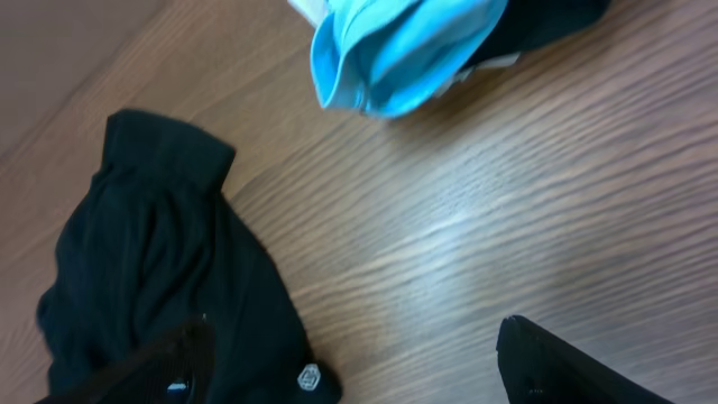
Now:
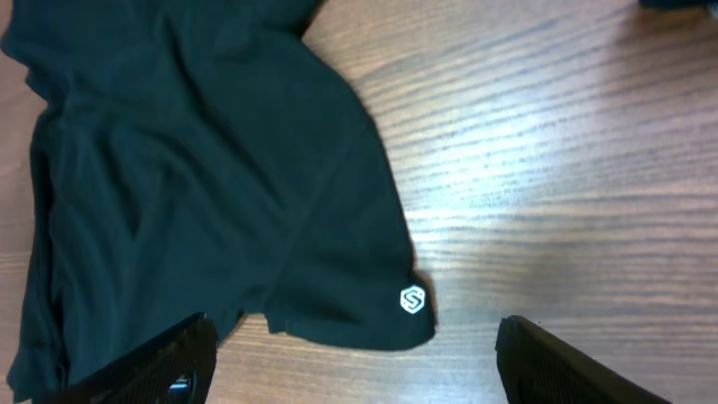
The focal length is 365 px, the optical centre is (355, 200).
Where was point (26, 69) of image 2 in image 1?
out of view
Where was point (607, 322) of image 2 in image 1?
[453, 336]
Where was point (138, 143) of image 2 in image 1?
[82, 299]
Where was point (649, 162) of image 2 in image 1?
[435, 203]
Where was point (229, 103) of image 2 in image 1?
[145, 245]
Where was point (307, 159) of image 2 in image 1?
[211, 273]
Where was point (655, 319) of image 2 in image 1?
[483, 322]
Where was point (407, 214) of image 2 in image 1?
[292, 295]
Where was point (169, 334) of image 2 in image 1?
on the gripper
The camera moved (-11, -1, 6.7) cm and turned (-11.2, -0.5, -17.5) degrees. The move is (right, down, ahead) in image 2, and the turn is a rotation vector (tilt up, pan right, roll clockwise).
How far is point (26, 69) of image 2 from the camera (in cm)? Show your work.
In image 1: out of view, so can't triangulate
Estimated depth: about 47.7 cm
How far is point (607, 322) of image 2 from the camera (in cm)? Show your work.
In image 1: (453, 336)
Lens distortion: small
Corrected for the turn = (453, 336) rotated by (11.2, 0.5, 17.5) degrees = (418, 282)
Shift in x = 418 - 607 = -189 px
Pixels from centre = 418 - 355 = 63 px
Depth = (focal length * move right - pixels from centre * move ahead) / shift = (365 * (-11) - 63 * 6.7) / (-189) = (-4015 - 422.1) / (-189) = -4437.1 / (-189) = 23.5 cm
